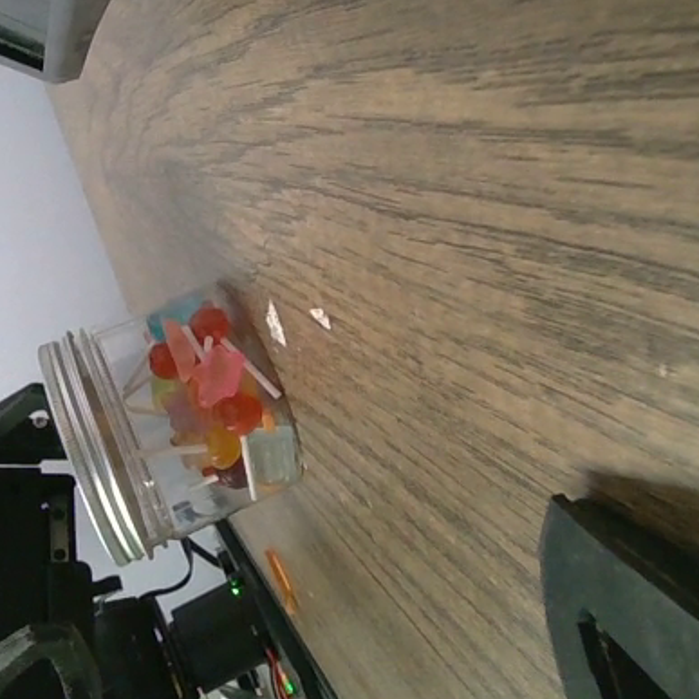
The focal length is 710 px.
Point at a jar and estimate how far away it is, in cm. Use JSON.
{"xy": [170, 403], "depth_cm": 22.8}
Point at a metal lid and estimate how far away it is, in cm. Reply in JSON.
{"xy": [89, 447], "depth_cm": 21.7}
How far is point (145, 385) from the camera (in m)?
0.230
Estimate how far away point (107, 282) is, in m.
0.736
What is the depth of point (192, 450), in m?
0.228
